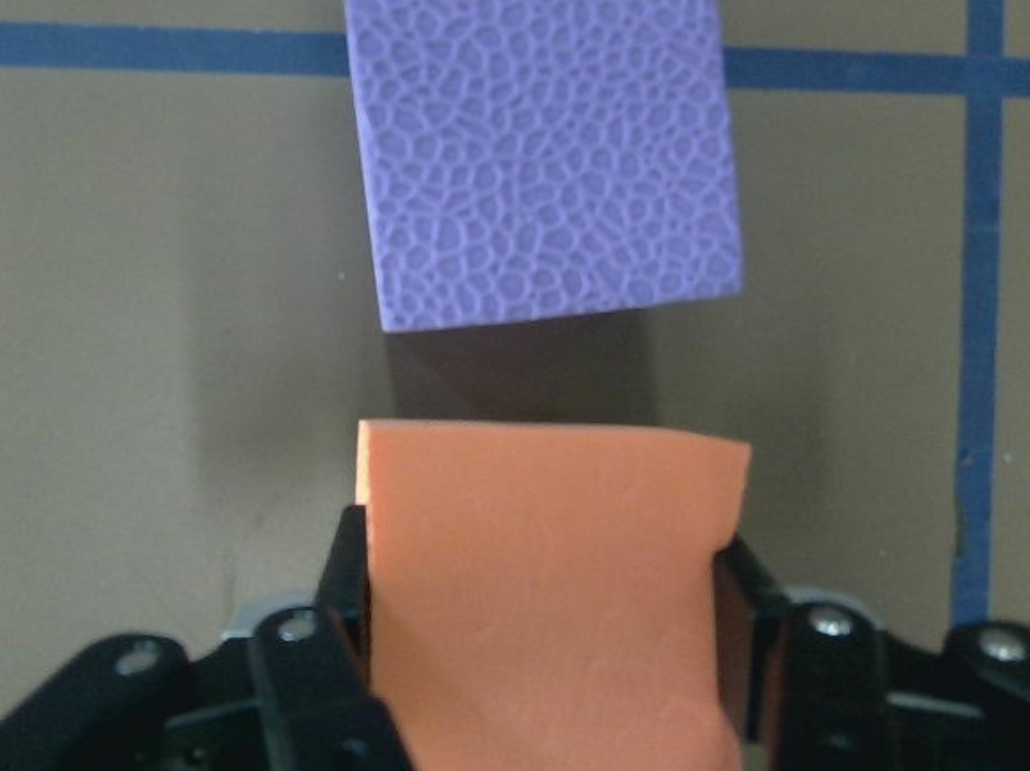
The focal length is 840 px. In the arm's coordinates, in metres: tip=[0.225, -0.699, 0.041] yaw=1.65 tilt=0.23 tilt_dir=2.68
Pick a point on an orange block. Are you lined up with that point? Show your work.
Orange block: at (539, 554)
Going straight down, the gripper lands at: (533, 547)
Gap right in the image ≈ -0.004 m
Gap up in the image ≈ 0.005 m
Image right, in the arm's axes = (cos(yaw), sin(yaw)) = (cos(1.65), sin(1.65)) = (-0.079, 0.997)
Image up, in the arm's axes = (-sin(yaw), cos(yaw)) = (-0.997, -0.079)
Move = gap right × image right + gap up × image up = -0.004 × (-0.079, 0.997) + 0.005 × (-0.997, -0.079) = (-0.005, -0.004) m
Target = tip + move = (0.225, -0.699) + (-0.005, -0.004) = (0.220, -0.703) m
Distance to move = √((-0.005)² + (-0.004)²) = 0.006 m
Lined up (within 0.02 m)? 0.006 < 0.02, so yes
